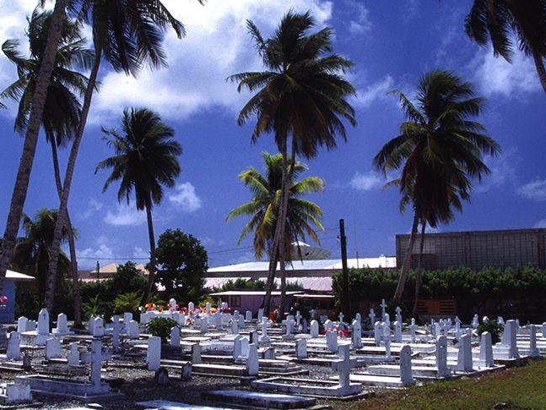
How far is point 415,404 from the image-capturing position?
1201 centimetres

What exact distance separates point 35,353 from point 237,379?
708 centimetres

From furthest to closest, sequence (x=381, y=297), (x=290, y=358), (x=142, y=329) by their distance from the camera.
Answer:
(x=381, y=297) > (x=142, y=329) > (x=290, y=358)

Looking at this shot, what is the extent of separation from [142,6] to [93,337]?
34.4ft

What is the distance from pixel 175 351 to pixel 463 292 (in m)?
26.6

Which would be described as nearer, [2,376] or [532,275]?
[2,376]

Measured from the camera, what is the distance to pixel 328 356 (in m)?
20.1

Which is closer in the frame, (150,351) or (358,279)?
(150,351)

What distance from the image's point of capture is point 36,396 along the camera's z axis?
1173 centimetres

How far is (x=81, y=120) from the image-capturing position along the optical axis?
85.7ft

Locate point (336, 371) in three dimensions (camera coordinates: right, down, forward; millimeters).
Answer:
(1350, 3563, 15765)

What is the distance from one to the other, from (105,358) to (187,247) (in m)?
31.7

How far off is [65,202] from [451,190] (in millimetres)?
20602

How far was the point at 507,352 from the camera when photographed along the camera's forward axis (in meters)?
19.7

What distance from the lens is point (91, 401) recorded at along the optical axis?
11241 mm

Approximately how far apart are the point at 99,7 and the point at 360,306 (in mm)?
29088

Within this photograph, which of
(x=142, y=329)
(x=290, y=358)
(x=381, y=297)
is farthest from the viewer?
(x=381, y=297)

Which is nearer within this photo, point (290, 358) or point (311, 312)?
point (290, 358)

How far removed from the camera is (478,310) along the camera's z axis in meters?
44.4

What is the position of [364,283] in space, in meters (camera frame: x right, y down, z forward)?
(5.60, 4.82, 45.08)

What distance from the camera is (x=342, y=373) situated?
13.0 m

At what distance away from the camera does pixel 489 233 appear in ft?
157

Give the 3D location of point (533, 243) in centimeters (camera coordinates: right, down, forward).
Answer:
(1648, 238, 4665)
